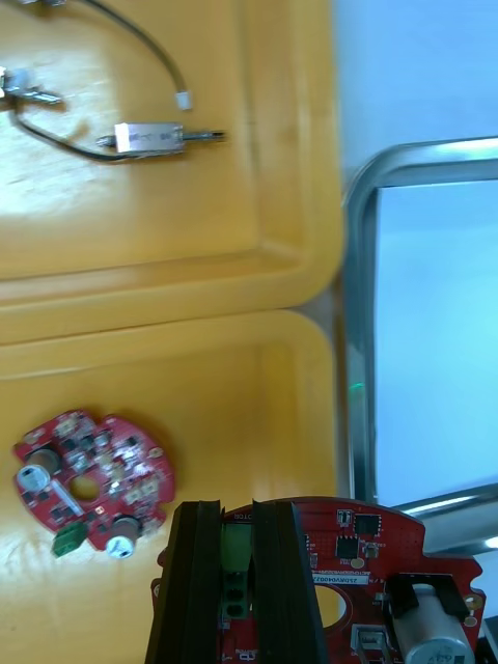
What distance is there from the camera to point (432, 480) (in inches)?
11.09

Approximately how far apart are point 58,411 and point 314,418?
0.144 metres

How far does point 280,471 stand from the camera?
0.241 metres

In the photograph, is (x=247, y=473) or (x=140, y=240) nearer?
(x=140, y=240)

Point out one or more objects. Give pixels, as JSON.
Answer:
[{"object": "round red circuit board", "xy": [352, 546]}]

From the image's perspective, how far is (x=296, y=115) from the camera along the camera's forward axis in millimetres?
157

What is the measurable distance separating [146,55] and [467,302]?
23.1cm

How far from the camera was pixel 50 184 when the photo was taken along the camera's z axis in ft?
0.672

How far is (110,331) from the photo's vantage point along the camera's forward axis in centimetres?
16.2

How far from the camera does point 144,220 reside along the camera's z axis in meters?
0.216

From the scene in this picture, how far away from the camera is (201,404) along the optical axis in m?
0.242

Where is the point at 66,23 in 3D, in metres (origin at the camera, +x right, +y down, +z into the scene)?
(-0.081, -0.141, 0.190)

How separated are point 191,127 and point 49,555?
0.868ft

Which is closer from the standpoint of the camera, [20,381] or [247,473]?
[20,381]

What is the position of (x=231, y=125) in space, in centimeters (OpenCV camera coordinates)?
(-0.4, -10.3, 21.2)

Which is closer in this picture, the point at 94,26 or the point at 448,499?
the point at 94,26

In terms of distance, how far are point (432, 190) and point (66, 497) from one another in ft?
0.912

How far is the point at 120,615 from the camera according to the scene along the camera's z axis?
0.266m
